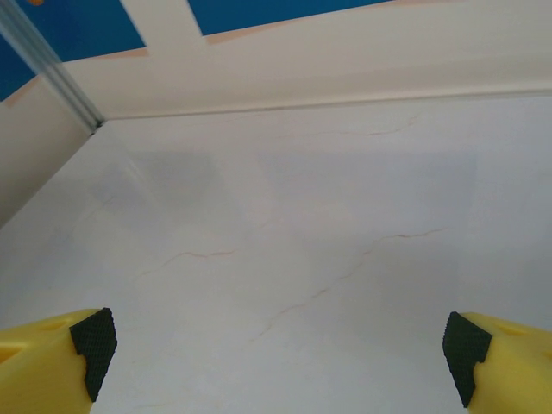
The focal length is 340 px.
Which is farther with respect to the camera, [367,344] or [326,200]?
[326,200]

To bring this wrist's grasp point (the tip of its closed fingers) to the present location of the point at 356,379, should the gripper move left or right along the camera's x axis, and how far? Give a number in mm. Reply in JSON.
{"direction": "right", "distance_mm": 64}

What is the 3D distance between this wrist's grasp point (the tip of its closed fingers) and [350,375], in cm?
21.4

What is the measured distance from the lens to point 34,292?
45.3 cm

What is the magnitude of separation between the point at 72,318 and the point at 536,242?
35.3cm

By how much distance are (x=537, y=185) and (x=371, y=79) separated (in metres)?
0.27

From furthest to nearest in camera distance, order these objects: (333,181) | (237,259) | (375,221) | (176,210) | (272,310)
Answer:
(176,210), (333,181), (237,259), (375,221), (272,310)

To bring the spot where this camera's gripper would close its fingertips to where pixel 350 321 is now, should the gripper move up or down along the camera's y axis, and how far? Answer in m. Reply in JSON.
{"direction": "down", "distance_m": 0.068}

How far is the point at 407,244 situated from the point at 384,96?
0.28m

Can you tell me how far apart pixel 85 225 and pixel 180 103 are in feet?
0.99

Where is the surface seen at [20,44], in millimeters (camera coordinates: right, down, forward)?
(-502, -322, 664)

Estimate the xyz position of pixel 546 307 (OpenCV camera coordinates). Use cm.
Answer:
(21.2, 7.8, 26.1)

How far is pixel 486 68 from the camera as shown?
0.44 metres

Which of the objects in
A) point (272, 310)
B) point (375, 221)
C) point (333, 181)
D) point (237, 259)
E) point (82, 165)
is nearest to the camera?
point (272, 310)

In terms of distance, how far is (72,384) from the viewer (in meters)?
0.08

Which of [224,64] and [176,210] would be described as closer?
[176,210]

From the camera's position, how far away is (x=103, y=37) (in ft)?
2.02

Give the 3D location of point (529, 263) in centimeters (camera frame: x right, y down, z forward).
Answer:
(21.8, 4.8, 28.7)

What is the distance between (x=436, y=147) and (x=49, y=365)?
429mm

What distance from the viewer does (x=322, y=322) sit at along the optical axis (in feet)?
1.01

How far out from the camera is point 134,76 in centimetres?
66.5

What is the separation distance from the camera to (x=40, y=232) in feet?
1.79

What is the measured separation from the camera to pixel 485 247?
1.010 ft

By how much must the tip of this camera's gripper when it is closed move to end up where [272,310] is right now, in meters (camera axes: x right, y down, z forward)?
(-0.003, 0.067, 0.238)

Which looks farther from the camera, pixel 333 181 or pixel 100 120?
pixel 100 120

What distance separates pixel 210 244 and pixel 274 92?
30.5 cm

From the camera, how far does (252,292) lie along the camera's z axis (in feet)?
1.15
